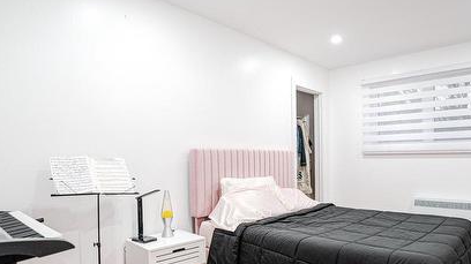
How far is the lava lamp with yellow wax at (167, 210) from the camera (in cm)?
272.5
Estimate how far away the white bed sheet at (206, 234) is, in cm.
303.5
